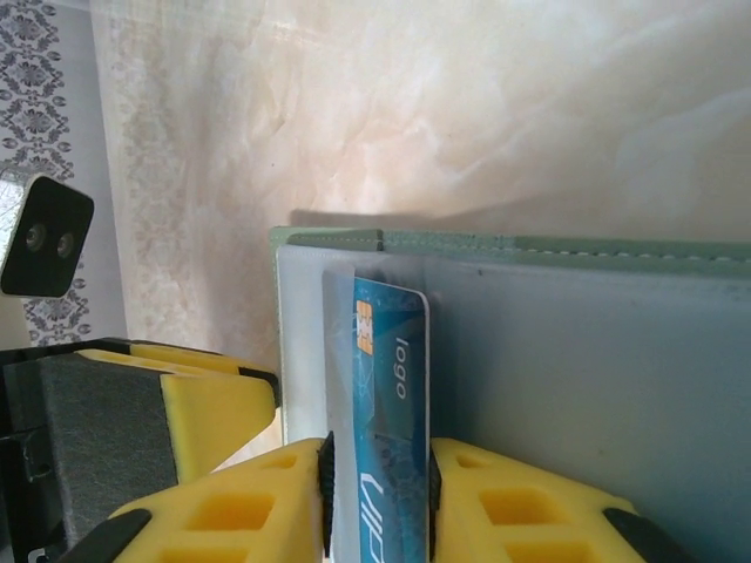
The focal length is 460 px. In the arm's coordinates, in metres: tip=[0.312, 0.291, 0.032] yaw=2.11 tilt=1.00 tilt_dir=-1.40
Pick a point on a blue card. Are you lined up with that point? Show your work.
Blue card: pixel (390, 334)
Spot straight below the gripper: (389, 457)
Error right in the image ≈ -0.001 m
Error up in the image ≈ 0.025 m
Image right, in the arm's axes = (cos(yaw), sin(yaw)) = (cos(2.11), sin(2.11)) = (-0.513, 0.858)
Image up, in the arm's axes = (-sin(yaw), cos(yaw)) = (-0.858, -0.513)
Move = error right × image right + error up × image up = -0.001 × (-0.513, 0.858) + 0.025 × (-0.858, -0.513) = (-0.021, -0.014) m
Goal = tip + move = (0.312, 0.291) + (-0.021, -0.014) = (0.291, 0.277) m
Length of the move = √((-0.021)² + (-0.014)²) = 0.025 m
Lined up (within 0.02 m)? 0.025 ≥ 0.02, so no
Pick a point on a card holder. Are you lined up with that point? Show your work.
Card holder: pixel (603, 378)
Spot straight below the gripper: (389, 457)
Error right in the image ≈ 0.033 m
Error up in the image ≈ 0.021 m
Image right, in the arm's axes = (cos(yaw), sin(yaw)) = (cos(2.11), sin(2.11)) = (-0.513, 0.858)
Image up, in the arm's axes = (-sin(yaw), cos(yaw)) = (-0.858, -0.513)
Move = error right × image right + error up × image up = 0.033 × (-0.513, 0.858) + 0.021 × (-0.858, -0.513) = (-0.035, 0.018) m
Goal = tip + move = (0.312, 0.291) + (-0.035, 0.018) = (0.277, 0.309) m
Length of the move = √((-0.035)² + 0.018²) = 0.039 m
Lined up (within 0.02 m)? 0.039 ≥ 0.02, so no
